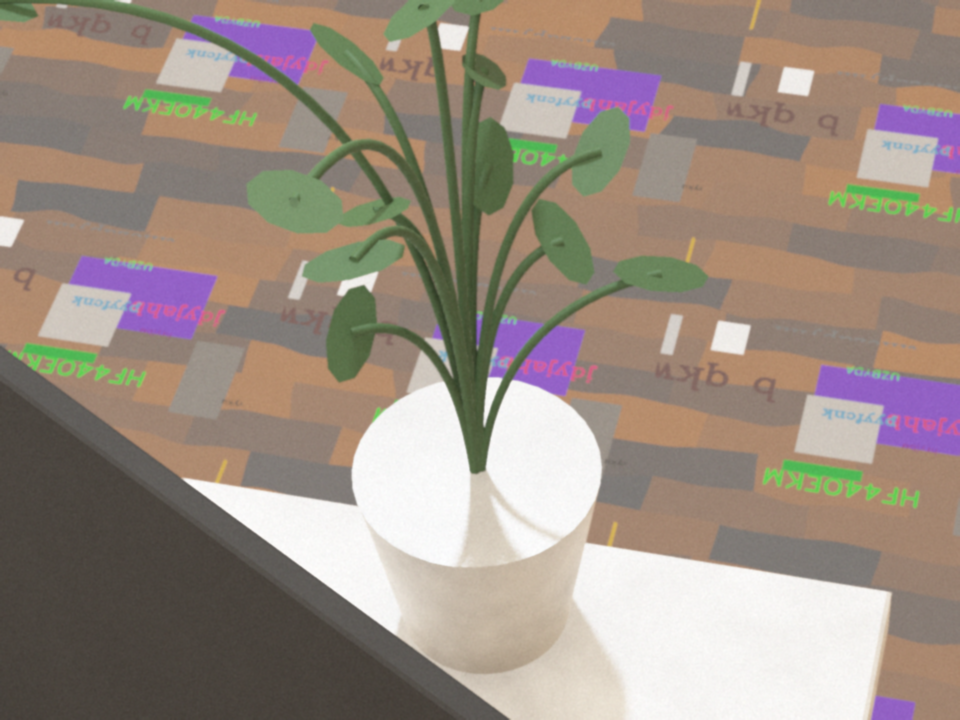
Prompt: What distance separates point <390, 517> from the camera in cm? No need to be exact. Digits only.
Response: 121

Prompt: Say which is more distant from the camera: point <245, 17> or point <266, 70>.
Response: point <245, 17>

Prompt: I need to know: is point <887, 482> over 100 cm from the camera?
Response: yes

